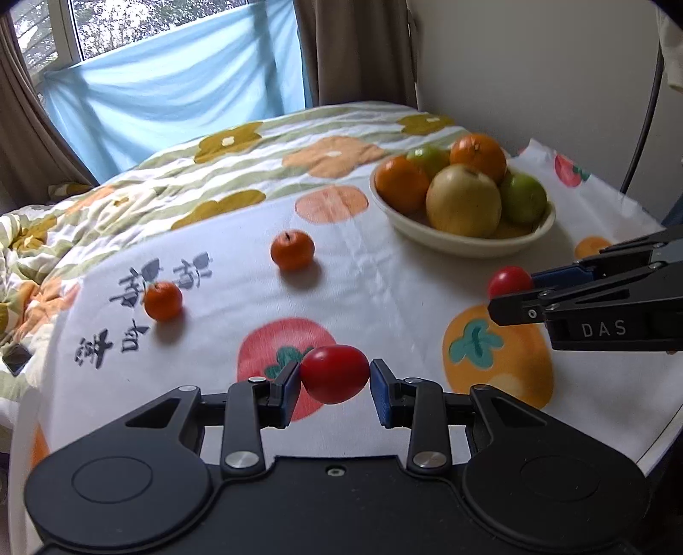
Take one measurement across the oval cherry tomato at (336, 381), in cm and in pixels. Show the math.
Real span: about 2.7 cm
Opposite edges: (330, 345), (340, 402)
Span in pixels = sqrt((340 - 330)^2 + (402 - 345)^2) = 58 px
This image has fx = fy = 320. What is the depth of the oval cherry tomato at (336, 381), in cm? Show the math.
Distance = focal length * real span / span in pixels = 320 * 2.7 / 58 = 14.9 cm
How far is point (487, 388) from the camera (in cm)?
9.6
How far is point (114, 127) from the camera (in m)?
1.126
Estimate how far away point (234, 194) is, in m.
0.765
